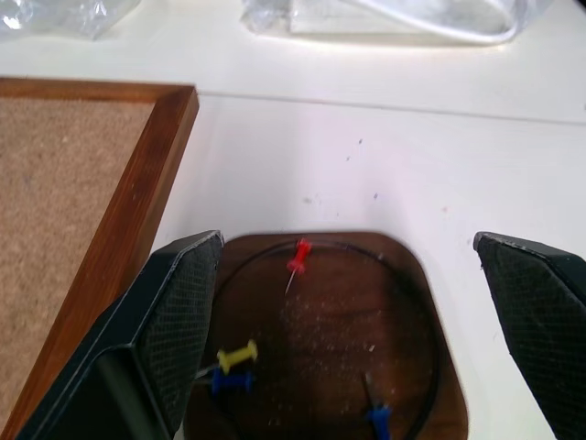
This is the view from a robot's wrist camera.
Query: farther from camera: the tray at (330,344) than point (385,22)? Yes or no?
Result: No.
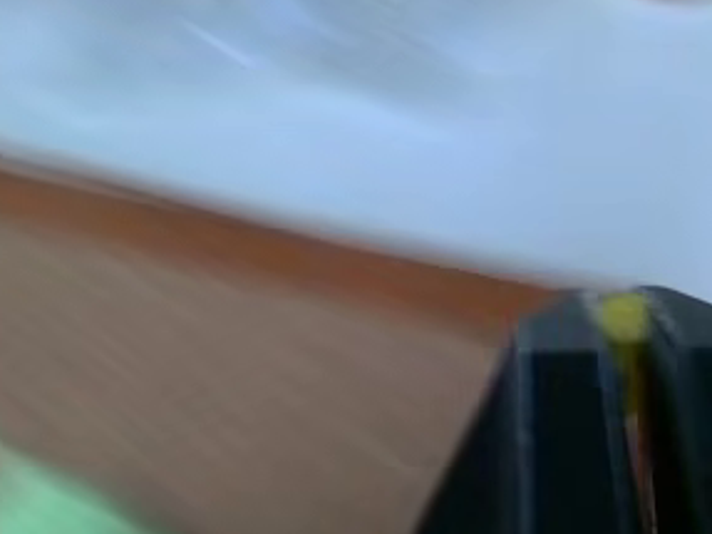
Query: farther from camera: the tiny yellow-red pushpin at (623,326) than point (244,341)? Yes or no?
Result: No.
